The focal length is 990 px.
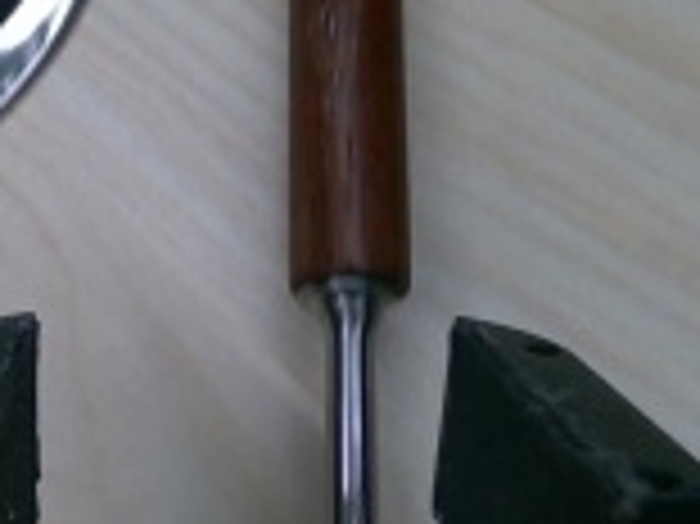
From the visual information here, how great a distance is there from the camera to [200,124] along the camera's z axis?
166 millimetres

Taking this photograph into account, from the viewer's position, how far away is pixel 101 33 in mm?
169

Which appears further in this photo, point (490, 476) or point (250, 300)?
point (250, 300)

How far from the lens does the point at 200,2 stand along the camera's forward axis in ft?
0.57

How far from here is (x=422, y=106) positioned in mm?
173

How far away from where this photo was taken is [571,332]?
0.537 ft

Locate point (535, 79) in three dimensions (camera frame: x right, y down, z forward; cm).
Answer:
(3.0, -3.1, 17.8)

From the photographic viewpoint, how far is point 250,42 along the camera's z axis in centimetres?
17.2

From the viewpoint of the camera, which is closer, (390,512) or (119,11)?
(390,512)

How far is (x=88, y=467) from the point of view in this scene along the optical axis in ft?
0.47

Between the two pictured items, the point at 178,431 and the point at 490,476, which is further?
the point at 178,431

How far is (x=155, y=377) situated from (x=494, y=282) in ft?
0.18

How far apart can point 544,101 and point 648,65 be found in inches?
0.75

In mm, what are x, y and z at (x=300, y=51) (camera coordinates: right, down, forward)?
(-8, -32, 156)

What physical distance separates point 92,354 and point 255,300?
27mm

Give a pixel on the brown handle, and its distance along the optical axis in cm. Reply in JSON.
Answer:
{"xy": [350, 24], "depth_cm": 15.5}

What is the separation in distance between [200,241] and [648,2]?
89 mm

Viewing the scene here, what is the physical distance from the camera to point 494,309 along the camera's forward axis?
16.3 centimetres
